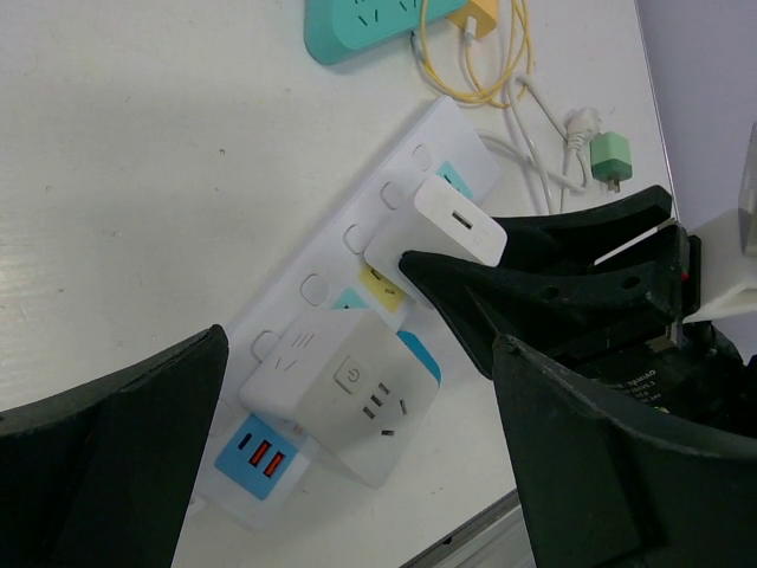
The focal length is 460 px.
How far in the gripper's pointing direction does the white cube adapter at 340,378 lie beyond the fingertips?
Approx. 1.2 cm
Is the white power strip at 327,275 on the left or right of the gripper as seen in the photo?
Left
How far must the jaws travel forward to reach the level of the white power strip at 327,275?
Approx. 9.2 cm
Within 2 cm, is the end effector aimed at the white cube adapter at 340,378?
No
